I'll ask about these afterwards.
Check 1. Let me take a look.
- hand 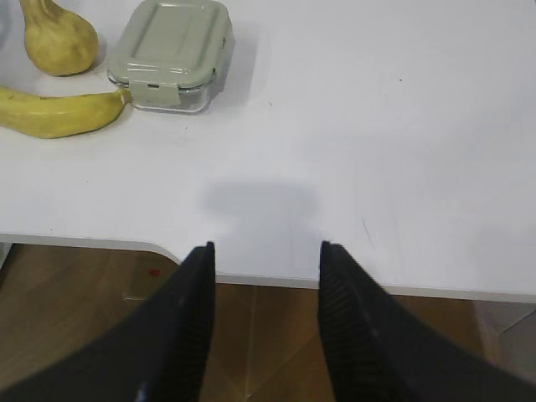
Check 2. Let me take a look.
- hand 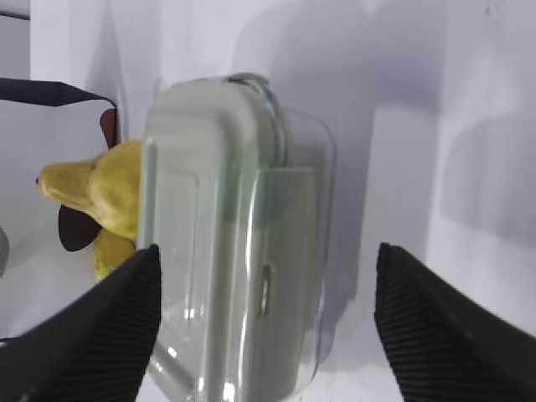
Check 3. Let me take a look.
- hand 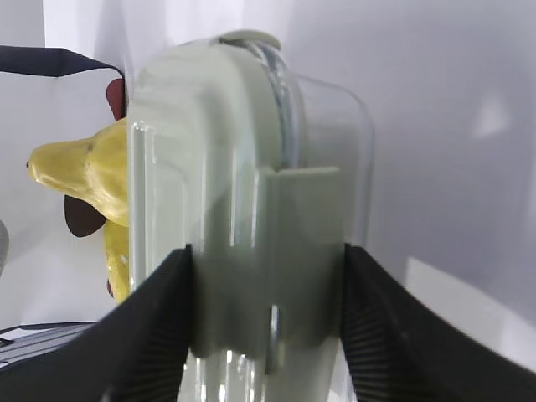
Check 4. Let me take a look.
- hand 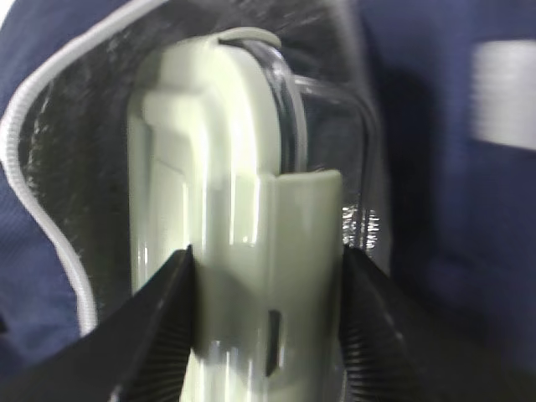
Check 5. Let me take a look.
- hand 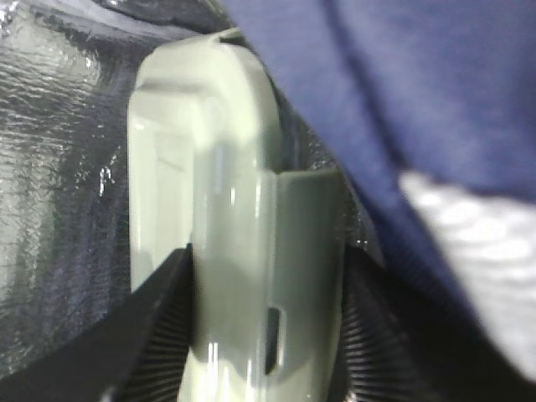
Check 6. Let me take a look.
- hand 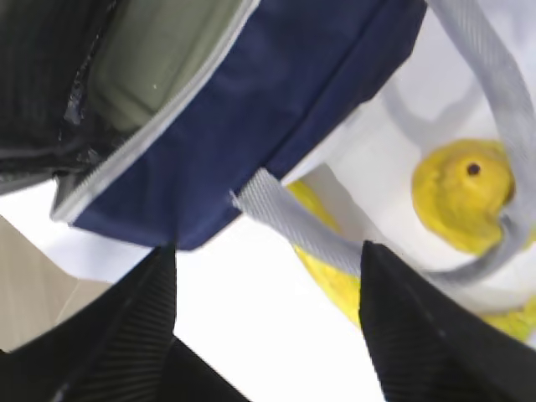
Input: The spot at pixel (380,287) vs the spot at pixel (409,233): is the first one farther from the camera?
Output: no
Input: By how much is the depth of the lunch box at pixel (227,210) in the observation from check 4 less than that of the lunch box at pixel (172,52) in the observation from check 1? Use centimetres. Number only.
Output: 27.4
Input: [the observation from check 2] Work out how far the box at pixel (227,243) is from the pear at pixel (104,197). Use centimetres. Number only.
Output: 14.6
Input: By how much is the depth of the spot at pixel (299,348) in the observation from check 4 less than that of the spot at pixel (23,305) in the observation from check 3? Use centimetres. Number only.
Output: 24.1
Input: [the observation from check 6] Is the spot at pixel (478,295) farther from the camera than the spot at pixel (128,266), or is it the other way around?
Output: spot at pixel (128,266)
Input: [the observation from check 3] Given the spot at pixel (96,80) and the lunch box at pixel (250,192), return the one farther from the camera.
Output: spot at pixel (96,80)
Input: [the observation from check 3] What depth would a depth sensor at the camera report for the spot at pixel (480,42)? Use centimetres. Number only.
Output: 10.8
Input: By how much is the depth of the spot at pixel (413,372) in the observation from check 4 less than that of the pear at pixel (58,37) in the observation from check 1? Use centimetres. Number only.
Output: 34.5
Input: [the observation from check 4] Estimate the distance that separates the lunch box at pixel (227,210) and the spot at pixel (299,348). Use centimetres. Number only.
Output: 3.7
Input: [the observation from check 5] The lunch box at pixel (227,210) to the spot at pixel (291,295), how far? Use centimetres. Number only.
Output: 2.4
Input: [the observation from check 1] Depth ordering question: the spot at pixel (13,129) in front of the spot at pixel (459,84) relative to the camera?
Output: yes
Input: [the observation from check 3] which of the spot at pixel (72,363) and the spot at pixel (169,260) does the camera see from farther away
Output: spot at pixel (169,260)
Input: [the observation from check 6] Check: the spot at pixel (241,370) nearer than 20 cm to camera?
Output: no
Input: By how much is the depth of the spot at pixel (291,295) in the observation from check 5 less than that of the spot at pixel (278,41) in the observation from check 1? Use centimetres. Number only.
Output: 39.3
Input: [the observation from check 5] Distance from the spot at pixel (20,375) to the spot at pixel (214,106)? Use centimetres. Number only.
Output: 6.5
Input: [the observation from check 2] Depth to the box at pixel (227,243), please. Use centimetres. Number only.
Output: 14.6
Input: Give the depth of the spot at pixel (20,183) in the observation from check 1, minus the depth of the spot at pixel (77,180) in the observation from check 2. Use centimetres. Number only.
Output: 9.2
